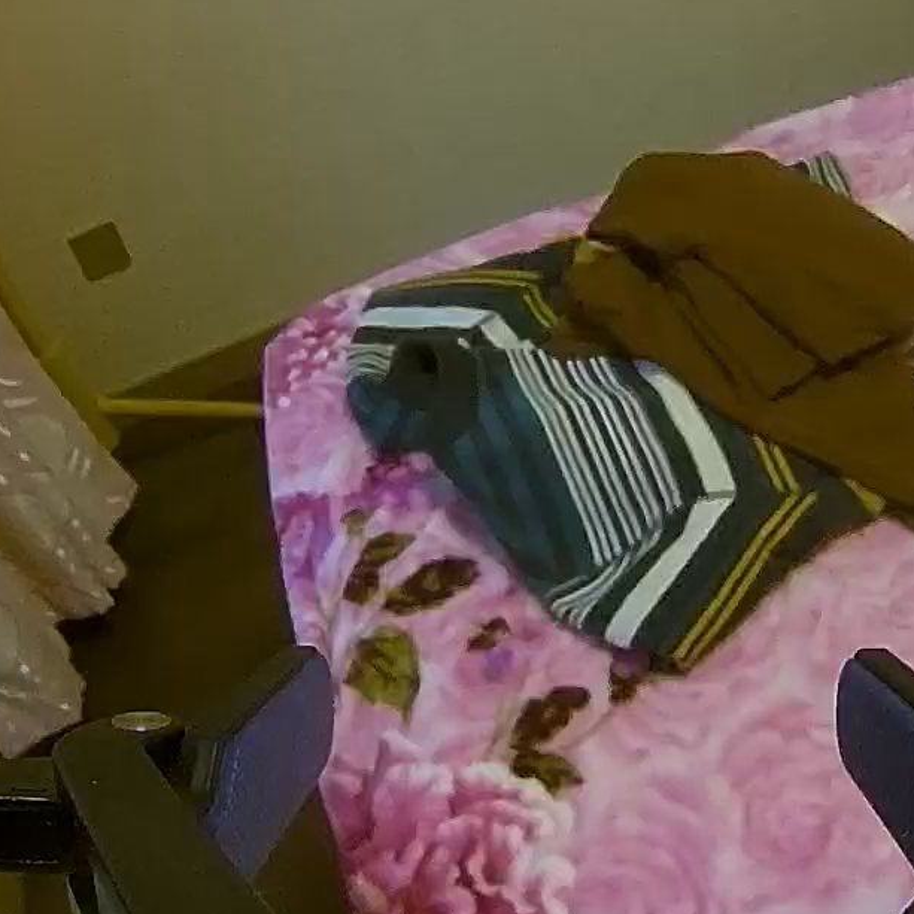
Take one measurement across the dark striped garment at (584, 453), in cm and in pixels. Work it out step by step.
Real span ≈ 15.3 cm
Endpoints: (504, 550), (657, 367)
Apparent span = √((657 - 504)² + (550 - 367)²) = 239 px
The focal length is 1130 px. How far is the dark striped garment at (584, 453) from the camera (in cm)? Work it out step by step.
Depth = focal length × real span / apparent span = 1130 × 15.3 / 239 = 72.3 cm
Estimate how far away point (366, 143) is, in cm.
172.3
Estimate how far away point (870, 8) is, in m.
1.783
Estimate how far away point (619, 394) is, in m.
0.721
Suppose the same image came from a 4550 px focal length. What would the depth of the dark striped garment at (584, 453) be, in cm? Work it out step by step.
Depth = focal length × real span / apparent span = 4550 × 15.3 / 239 = 291.3 cm
